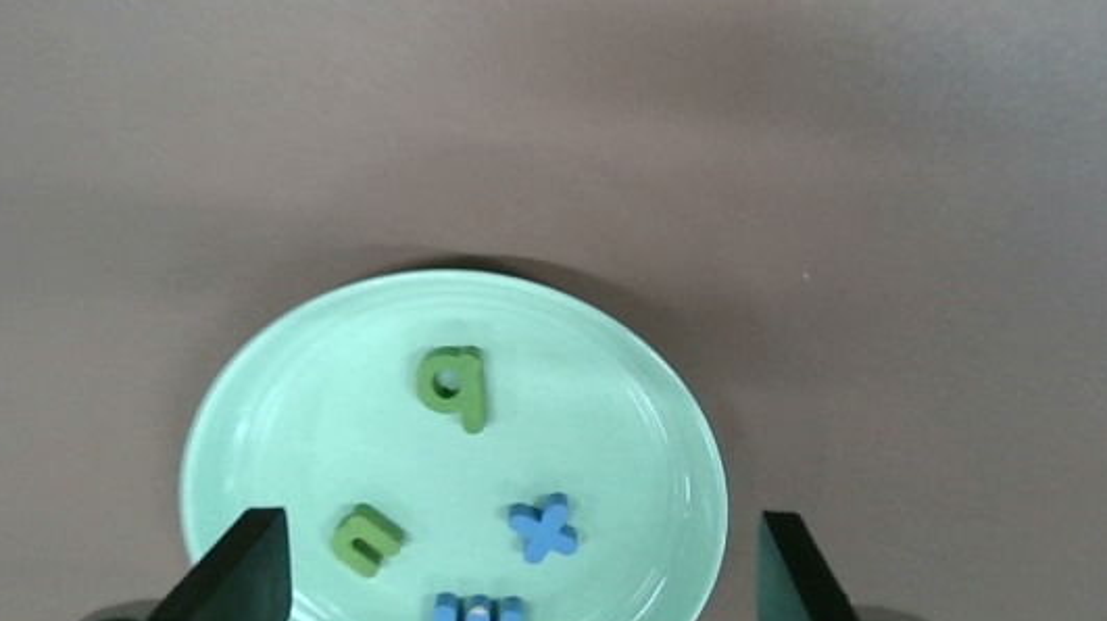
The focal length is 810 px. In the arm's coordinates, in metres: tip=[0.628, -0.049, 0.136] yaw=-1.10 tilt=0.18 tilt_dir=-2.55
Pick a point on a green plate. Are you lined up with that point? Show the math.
Green plate: pixel (313, 426)
Spot straight below the gripper: (536, 326)
Offset right in the picture ~ -0.086 m
Offset up in the picture ~ -0.039 m
Picture right, in the arm's axes = (cos(yaw), sin(yaw)) = (cos(-1.10), sin(-1.10)) = (0.454, -0.891)
Picture up, in the arm's axes = (-sin(yaw), cos(yaw)) = (0.891, 0.454)
Move = offset right * picture right + offset up * picture up = -0.086 * (0.454, -0.891) + (-0.039) * (0.891, 0.454) = (-0.074, 0.059) m
New position = tip + move = (0.628, -0.049) + (-0.074, 0.059) = (0.554, 0.010) m
Distance to move = sqrt((-0.074)**2 + 0.059**2) = 0.095 m
Lined up (within 0.02 m)? 0.095 >= 0.02, so no
